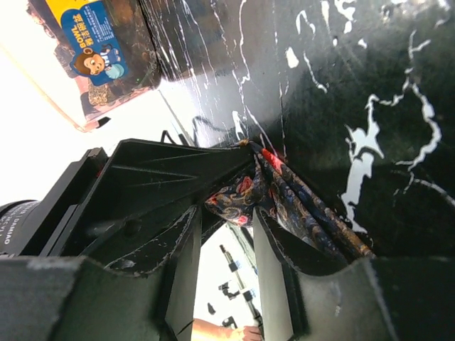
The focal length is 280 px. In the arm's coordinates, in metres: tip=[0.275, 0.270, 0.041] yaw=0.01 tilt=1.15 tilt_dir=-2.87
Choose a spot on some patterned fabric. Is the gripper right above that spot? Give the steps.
Patterned fabric: pixel (269, 185)
Where the gripper would land: (227, 209)
Error right in the image: about -0.003 m
Error up in the image: about -0.001 m
Image right, in the arm's axes = (cos(yaw), sin(yaw)) = (cos(0.01), sin(0.01)) = (1.000, 0.010)
Image up, in the arm's axes = (-sin(yaw), cos(yaw)) = (-0.010, 1.000)
Move = error right * image right + error up * image up = -0.003 * (1.000, 0.010) + (-0.001) * (-0.010, 1.000) = (-0.003, -0.001) m
New position = tip + move = (0.275, 0.270) + (-0.003, -0.001) = (0.272, 0.269) m
Distance to move = sqrt((-0.003)^2 + (-0.001)^2) = 0.003 m
Lined up (within 0.02 m)? 0.003 < 0.02, so yes
